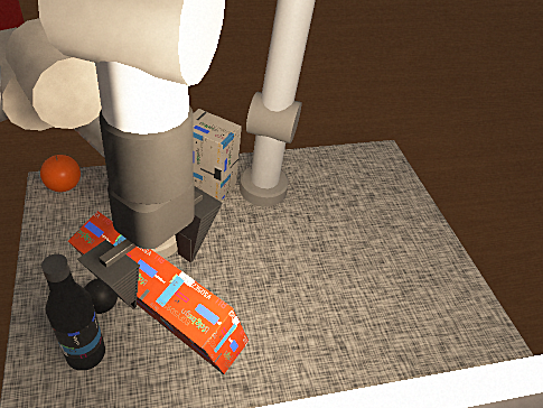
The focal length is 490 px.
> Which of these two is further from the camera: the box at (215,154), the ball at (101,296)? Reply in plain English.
The box, by depth.
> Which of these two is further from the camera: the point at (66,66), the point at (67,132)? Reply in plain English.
The point at (67,132), by depth.
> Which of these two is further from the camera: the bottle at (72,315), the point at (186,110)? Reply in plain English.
The bottle at (72,315), by depth.
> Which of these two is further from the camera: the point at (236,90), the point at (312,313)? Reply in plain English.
The point at (236,90), by depth.
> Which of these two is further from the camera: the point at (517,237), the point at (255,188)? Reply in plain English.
The point at (517,237), by depth.
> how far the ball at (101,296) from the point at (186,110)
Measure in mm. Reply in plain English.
It comes to 518 mm.
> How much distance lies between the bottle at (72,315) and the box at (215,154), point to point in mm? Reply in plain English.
Around 397 mm.
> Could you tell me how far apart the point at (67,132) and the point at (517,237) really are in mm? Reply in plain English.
I'd say 2120 mm.
